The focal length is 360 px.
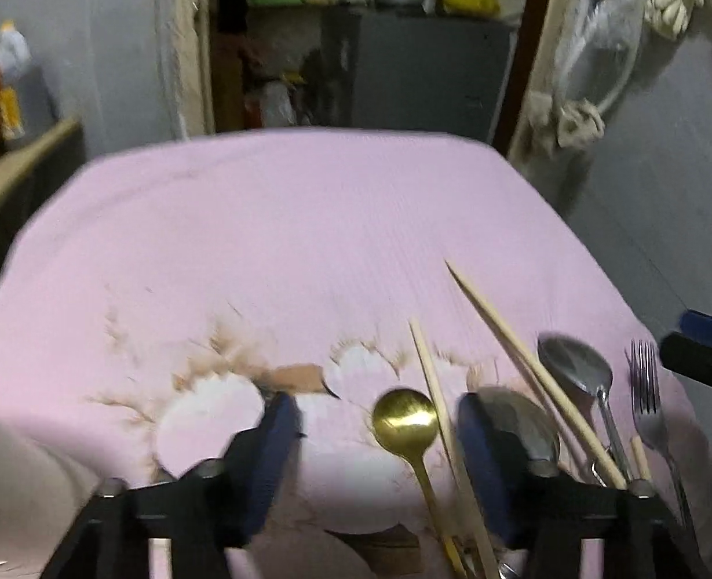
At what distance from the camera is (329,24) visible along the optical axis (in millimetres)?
1000

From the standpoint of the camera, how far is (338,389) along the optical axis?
0.146 m

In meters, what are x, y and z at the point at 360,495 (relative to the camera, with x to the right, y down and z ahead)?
(0.001, 0.075, 0.115)

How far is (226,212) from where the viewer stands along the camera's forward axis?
8.75 inches

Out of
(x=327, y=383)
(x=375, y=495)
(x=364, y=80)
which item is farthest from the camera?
(x=364, y=80)

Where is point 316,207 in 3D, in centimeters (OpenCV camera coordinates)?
(-2.7, -5.5, 23.6)

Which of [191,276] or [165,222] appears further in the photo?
[165,222]

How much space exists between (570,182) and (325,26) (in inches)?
39.43

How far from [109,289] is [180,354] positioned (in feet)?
0.230

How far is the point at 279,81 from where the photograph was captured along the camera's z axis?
1.458 m

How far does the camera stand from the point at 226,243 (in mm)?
203

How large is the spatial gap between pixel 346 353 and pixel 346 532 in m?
0.079

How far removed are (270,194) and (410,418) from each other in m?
0.179

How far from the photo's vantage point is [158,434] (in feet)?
0.405

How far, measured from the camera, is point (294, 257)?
201 millimetres

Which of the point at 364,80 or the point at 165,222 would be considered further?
the point at 364,80

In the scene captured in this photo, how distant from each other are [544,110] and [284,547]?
756mm

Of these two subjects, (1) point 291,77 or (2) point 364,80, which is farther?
(1) point 291,77

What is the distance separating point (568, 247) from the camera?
243 millimetres

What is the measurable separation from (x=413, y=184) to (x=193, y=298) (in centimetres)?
18.6

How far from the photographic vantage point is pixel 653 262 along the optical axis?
1.714 ft

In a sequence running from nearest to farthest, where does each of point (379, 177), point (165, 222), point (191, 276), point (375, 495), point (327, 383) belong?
1. point (375, 495)
2. point (327, 383)
3. point (191, 276)
4. point (165, 222)
5. point (379, 177)

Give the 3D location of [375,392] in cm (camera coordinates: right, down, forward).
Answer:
(0.8, 4.3, 14.7)
